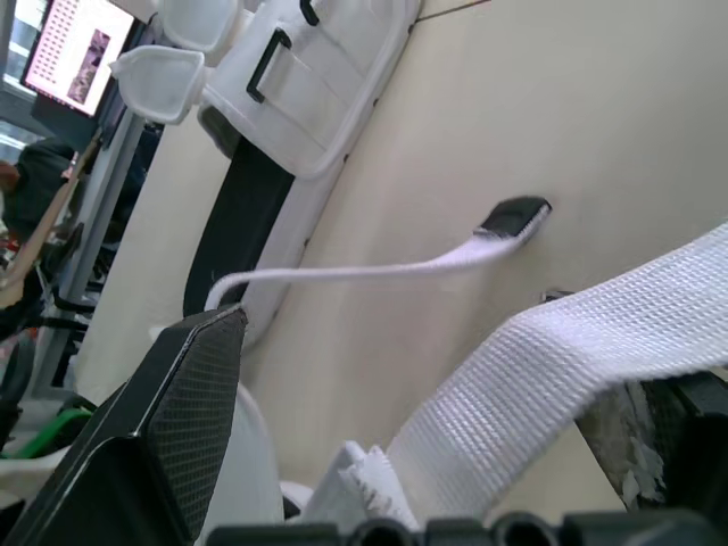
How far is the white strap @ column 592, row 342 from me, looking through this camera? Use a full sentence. From the viewpoint of this photo, the white strap @ column 592, row 342 is 0.073 meters away.
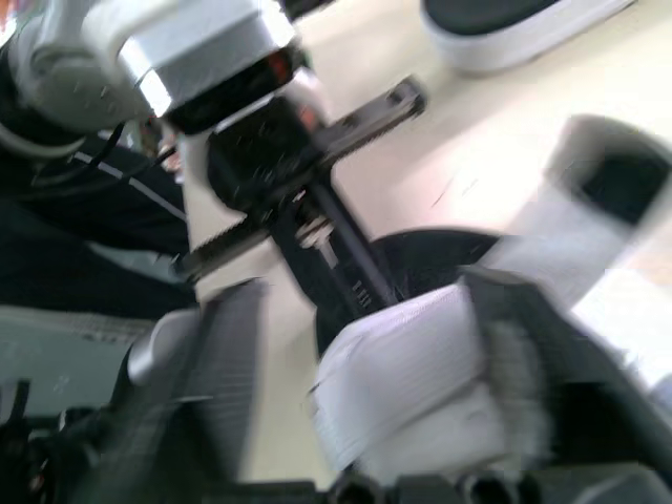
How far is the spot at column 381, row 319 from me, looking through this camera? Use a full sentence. From the viewpoint of this photo, the spot at column 381, row 319 is 0.118 meters away.
